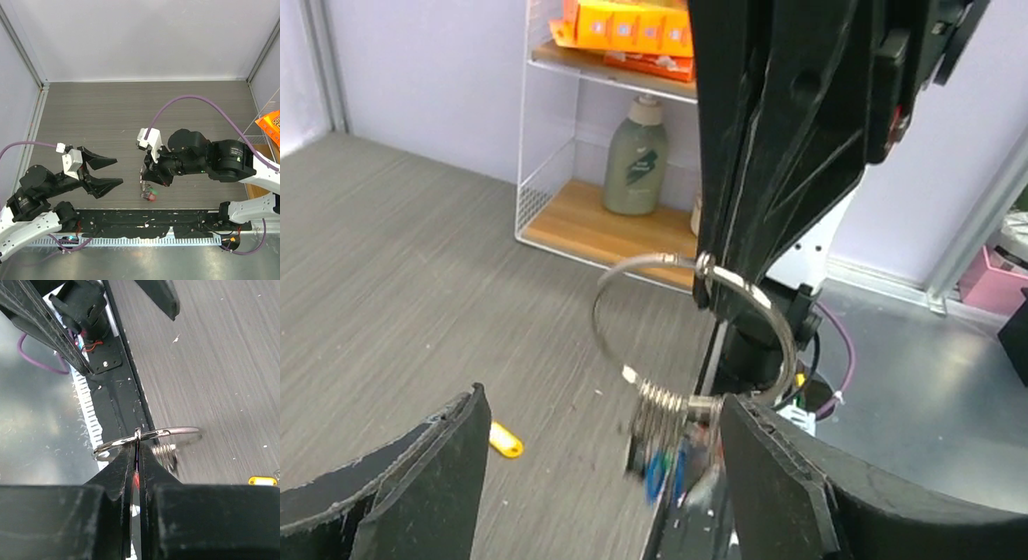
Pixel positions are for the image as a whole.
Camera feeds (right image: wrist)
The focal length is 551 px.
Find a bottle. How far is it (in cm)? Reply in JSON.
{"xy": [636, 166], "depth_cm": 77.3}
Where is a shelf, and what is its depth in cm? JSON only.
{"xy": [609, 219], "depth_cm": 81.2}
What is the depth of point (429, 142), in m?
0.908
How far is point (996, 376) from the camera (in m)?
0.701
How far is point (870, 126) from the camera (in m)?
0.187
